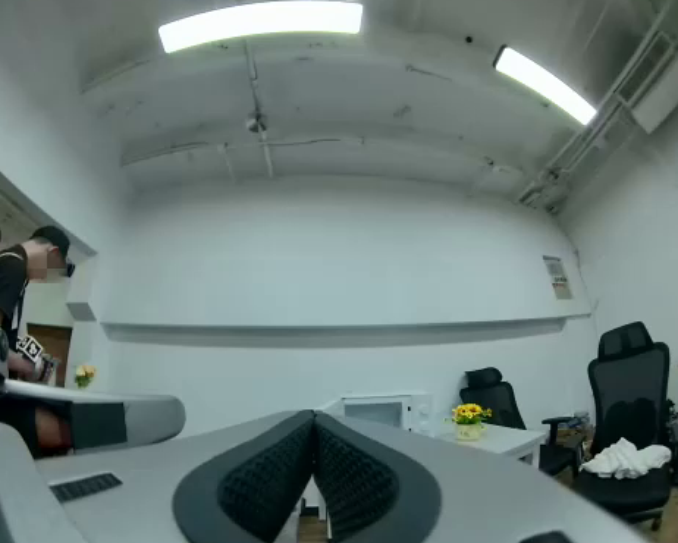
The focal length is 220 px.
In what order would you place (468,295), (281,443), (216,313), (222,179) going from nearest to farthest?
(281,443) → (216,313) → (468,295) → (222,179)

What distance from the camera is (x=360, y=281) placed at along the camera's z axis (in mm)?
1787

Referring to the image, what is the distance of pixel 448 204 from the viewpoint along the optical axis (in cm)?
230.3

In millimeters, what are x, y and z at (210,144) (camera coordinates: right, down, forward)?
(-1192, -1261, 1827)

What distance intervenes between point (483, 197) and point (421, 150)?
42.01 inches

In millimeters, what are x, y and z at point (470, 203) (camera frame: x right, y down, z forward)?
(1498, -808, 2367)

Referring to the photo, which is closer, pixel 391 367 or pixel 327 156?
pixel 391 367

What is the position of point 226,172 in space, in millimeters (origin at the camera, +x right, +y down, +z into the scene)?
(-1175, -1098, 2155)

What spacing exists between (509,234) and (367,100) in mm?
2047

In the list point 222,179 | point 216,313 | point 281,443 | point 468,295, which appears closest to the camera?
point 281,443

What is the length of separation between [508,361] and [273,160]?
118.06 inches

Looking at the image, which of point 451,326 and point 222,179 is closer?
point 451,326

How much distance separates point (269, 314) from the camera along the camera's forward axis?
1600 mm

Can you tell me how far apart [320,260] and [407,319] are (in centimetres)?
84.3

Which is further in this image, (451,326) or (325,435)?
(451,326)

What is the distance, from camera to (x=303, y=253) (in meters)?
1.857

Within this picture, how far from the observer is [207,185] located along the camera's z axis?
2.139 metres

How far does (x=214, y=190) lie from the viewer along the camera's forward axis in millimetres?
2117

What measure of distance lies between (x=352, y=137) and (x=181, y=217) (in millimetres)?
1837

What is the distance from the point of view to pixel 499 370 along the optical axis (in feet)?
5.527

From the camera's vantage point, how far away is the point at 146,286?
1.604 meters

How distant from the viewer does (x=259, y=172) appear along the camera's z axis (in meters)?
2.205

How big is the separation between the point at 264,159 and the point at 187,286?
143.9 cm
